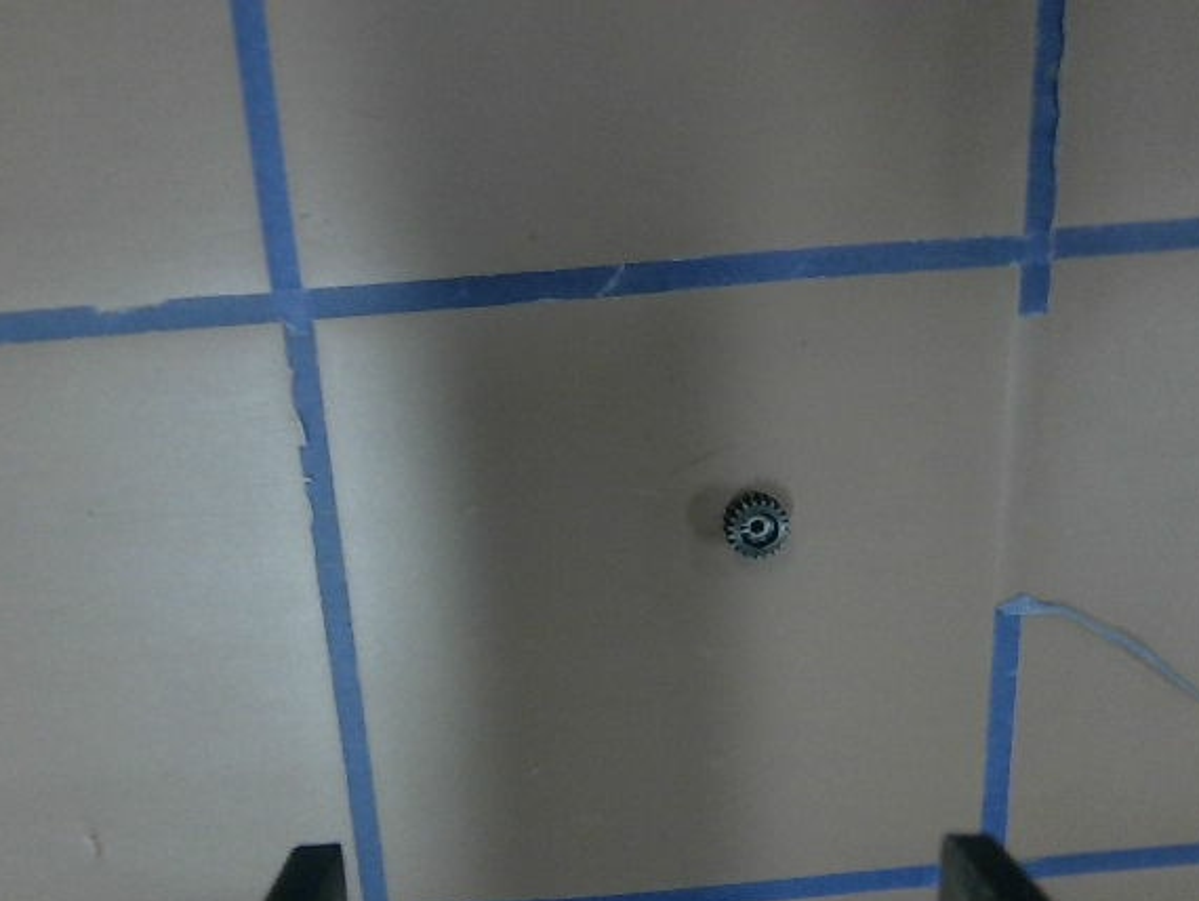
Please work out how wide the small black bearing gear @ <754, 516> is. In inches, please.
approx. 0.9 inches
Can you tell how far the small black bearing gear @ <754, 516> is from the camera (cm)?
approx. 33.5 centimeters
